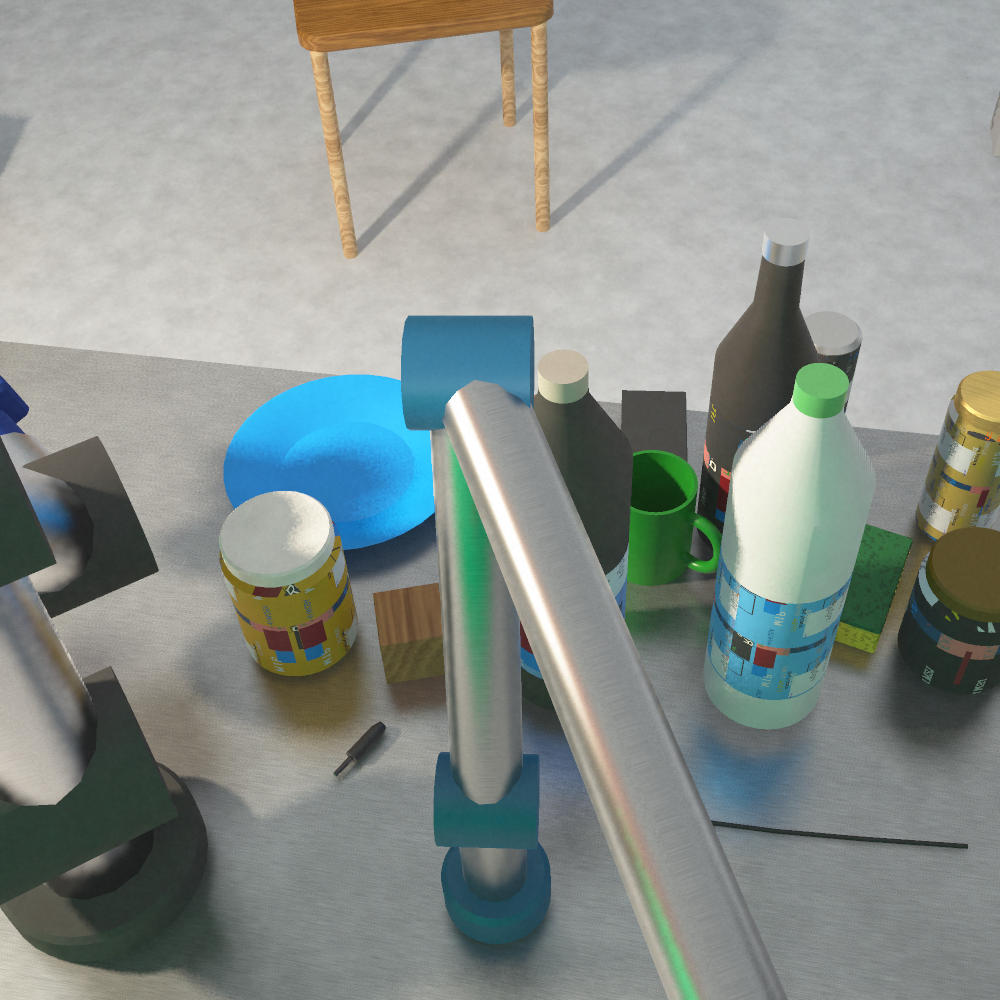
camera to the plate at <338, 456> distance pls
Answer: 1131 mm.
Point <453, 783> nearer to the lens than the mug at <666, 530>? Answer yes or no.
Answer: Yes.
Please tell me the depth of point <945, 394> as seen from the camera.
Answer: 2138 mm.
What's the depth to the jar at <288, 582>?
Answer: 896 mm.
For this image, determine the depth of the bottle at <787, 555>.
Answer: 783 mm.
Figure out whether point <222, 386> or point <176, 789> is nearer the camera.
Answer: Point <176, 789>.
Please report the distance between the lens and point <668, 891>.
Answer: 480 mm.
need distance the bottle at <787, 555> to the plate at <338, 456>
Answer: 480 mm.
